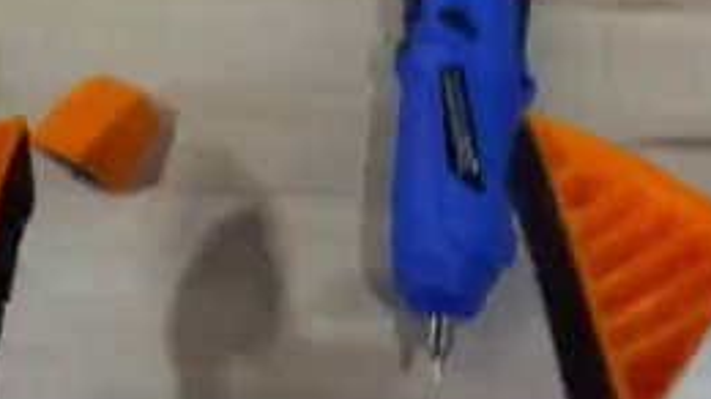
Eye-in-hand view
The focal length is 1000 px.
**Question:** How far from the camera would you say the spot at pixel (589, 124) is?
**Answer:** 42.8 centimeters.

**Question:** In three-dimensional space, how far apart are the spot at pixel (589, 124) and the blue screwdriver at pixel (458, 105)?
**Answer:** Roughly 7.5 centimeters in a straight line.

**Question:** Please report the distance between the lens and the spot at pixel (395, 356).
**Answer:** The depth is 41.1 centimeters.

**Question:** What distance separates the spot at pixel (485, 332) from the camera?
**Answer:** Approximately 41.5 centimeters.

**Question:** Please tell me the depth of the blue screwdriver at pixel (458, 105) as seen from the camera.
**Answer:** Around 38.2 centimeters.

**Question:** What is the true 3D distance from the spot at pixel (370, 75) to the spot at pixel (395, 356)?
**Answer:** I'd say 11.6 centimeters.

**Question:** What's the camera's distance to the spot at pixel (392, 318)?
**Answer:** Roughly 41.3 centimeters.

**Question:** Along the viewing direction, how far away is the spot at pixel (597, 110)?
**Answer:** Looks like 43.0 centimeters.

